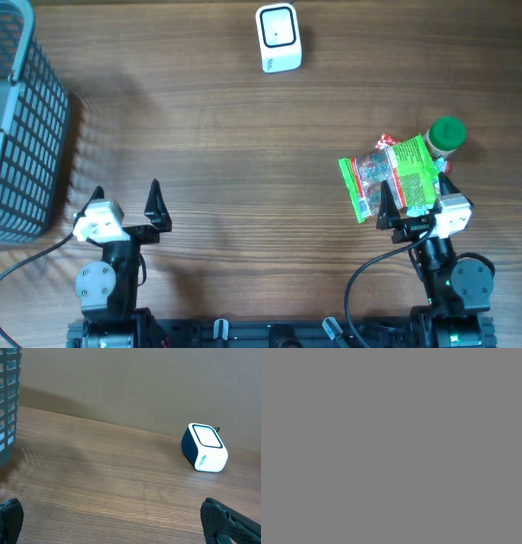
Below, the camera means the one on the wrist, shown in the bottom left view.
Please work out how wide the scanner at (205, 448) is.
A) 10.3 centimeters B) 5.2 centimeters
A
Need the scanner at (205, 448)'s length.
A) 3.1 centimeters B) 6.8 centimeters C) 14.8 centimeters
C
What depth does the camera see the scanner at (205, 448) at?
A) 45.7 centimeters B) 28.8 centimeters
A
